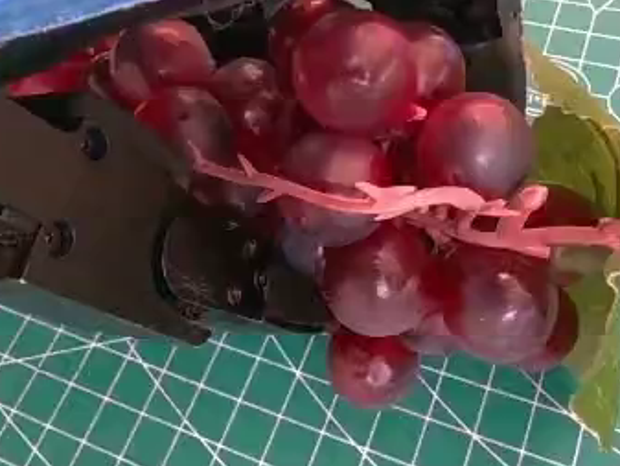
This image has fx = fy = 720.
**Question:** Estimate depth: the spot at (563, 50). (Unit: centimetres)
**Answer:** 17.7 centimeters

**Question:** How far off is the spot at (190, 413) from whoever took this picture (centimetres)?
**Answer:** 15.3 centimeters

**Question:** I'd like to know the distance between the spot at (457, 395) and the spot at (254, 361). (Unit: centimetres)
**Answer:** 4.2 centimeters

**Question:** If I'm looking through this camera, how far away is the spot at (2, 361) (centimetres)?
**Answer:** 16.7 centimeters

